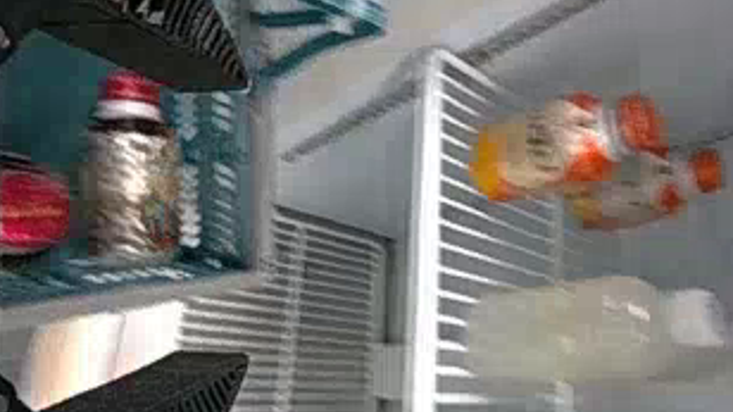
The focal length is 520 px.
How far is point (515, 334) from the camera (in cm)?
33.1
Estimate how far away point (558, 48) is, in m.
0.417
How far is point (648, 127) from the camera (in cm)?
33.0
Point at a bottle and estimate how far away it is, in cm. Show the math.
Location: (553, 146)
Opposite edges: (471, 161), (662, 121)
Span in the image = √((662 - 471)² + (161 - 121)²) = 195 px
Physical span ≈ 13.5 cm
Distance from the camera = focal length × physical span / span in the image = 520 × 13.5 / 195 = 36.0 cm
